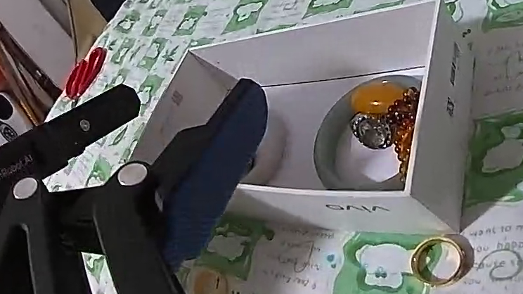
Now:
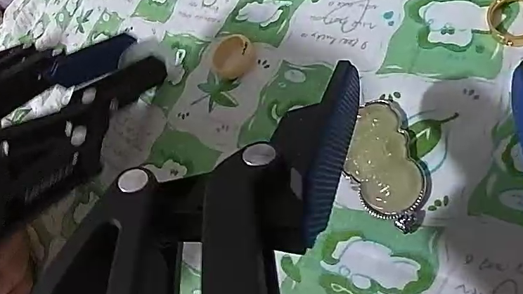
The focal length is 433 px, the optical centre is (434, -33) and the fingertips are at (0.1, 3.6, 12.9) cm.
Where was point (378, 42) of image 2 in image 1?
[325, 283]
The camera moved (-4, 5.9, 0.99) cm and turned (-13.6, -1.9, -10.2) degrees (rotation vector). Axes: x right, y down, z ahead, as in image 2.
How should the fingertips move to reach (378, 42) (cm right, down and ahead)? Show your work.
In image 1: (325, 283)
Lens distortion: too large to triangulate
Depth by eye ≈ 16.4 cm
Right of the camera = (x - centre x) * depth / focal length = (378 - 434) * 16.4 / 433 = -2.1 cm
Down from the camera = (y - centre y) * depth / focal length = (42 - (-33)) * 16.4 / 433 = 2.8 cm
Offset = (right, down, depth) - fingertips = (-2.1, 2.8, 16.4) - (0.1, 3.6, 12.9) = (-2.2, -0.8, 3.5) cm
Between the fingers? no
